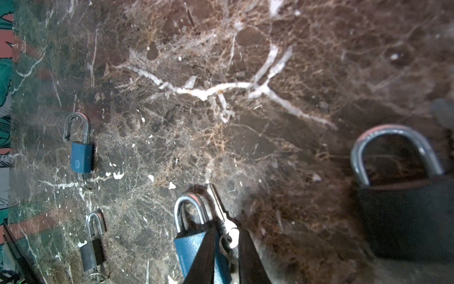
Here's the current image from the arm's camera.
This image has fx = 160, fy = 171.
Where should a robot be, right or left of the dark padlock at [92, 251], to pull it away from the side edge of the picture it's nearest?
Right.
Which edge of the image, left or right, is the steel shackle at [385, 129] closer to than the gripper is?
Right.
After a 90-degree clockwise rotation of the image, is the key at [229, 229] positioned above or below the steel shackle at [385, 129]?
Above.
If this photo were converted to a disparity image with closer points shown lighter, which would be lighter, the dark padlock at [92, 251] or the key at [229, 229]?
The key.
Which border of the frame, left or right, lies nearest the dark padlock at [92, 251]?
Left.
